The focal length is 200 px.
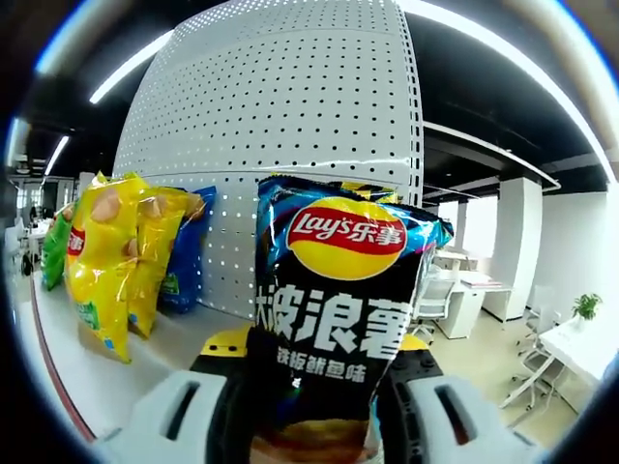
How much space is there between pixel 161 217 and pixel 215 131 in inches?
6.51

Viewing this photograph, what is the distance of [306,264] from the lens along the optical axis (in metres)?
0.068

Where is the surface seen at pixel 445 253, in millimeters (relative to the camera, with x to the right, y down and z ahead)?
(3357, 564, 4632)

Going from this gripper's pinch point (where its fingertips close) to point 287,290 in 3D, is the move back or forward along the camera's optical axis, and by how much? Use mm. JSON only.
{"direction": "back", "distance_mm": 61}

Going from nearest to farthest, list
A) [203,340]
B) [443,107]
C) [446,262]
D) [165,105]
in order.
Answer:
[203,340]
[165,105]
[443,107]
[446,262]

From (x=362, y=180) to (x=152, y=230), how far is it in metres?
0.263

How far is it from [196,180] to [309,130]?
0.191 metres

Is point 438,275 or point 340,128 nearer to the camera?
point 340,128

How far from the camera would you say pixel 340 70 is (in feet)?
0.774

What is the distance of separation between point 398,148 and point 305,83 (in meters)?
0.169

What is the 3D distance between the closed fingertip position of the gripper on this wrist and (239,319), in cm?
19.6

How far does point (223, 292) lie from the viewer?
0.283m

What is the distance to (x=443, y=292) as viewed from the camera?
78.18 inches

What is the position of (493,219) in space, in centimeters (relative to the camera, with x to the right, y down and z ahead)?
(371.6, -26.6, 313.2)

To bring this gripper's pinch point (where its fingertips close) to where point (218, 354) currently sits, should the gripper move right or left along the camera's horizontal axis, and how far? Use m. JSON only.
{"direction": "left", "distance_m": 0.053}

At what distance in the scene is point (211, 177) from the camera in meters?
0.273

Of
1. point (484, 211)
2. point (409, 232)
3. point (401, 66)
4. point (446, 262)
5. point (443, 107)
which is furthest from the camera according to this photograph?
point (446, 262)

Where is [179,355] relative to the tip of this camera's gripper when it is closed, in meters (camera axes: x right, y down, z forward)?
(-0.157, 0.073, 0.019)

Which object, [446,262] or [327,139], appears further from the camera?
[446,262]

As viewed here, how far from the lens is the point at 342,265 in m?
0.066

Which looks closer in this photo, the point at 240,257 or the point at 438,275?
the point at 240,257

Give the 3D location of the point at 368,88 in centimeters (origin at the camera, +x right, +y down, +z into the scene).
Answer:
(7.2, -20.7, 23.3)

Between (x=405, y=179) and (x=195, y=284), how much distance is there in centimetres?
33.2

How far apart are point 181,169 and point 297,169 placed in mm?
212

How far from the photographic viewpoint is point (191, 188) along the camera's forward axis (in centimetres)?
27.9

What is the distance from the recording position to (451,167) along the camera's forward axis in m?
3.411

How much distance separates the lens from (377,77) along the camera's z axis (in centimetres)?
22.9
